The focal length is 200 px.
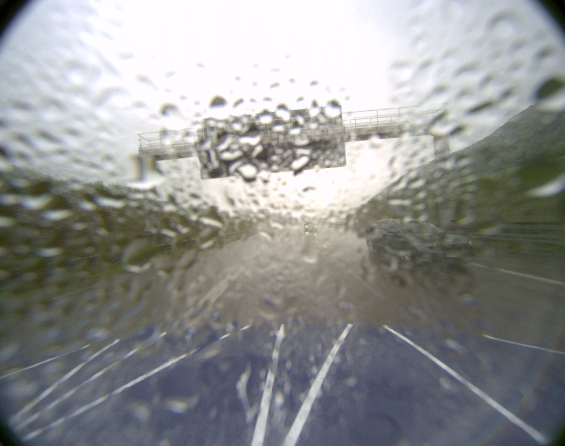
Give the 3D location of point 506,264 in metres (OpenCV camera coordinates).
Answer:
(10.22, 1.82, 9.10)

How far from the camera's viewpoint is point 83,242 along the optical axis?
32.6 ft

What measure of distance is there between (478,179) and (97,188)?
3051 inches

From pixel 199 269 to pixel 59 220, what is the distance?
9.71 metres

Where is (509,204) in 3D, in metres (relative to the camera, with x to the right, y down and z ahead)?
(37.40, -3.40, 32.80)

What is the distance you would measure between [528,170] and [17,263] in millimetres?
70995

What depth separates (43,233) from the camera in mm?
9115

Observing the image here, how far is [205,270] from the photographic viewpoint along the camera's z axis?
7276 millimetres

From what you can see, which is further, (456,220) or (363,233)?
(456,220)

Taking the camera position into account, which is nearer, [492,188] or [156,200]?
[156,200]

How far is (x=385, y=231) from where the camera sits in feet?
29.0

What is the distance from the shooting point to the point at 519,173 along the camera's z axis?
1606 inches

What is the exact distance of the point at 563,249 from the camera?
7.52 m

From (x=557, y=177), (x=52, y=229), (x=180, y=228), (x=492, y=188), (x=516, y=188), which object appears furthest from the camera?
(x=492, y=188)

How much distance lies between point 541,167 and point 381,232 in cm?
5108

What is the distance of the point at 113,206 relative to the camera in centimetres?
1678

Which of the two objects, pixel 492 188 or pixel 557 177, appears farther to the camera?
pixel 492 188

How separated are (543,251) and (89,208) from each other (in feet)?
81.4

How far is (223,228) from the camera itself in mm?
31269

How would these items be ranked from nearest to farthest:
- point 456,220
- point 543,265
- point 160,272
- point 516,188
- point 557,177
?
point 160,272 → point 543,265 → point 456,220 → point 557,177 → point 516,188

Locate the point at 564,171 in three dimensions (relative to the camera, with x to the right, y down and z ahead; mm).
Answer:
(46245, -8811, 32663)

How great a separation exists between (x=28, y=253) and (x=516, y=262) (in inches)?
797

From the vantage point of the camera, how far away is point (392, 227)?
866 centimetres
